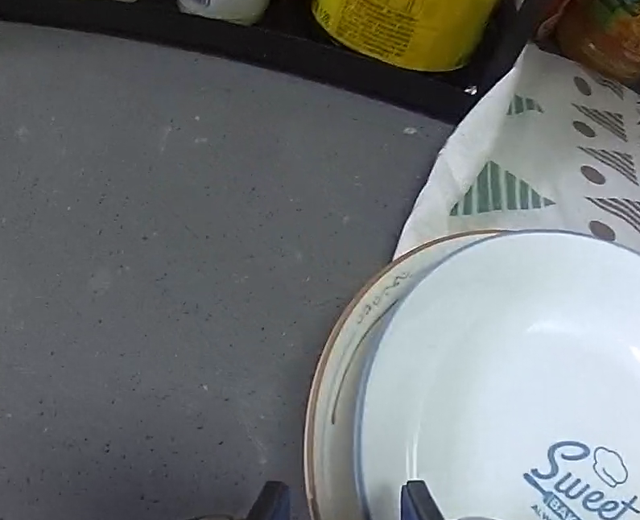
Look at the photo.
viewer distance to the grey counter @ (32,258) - 23 cm
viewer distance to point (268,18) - 33 cm
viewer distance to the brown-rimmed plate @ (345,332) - 20 cm
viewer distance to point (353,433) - 17 cm
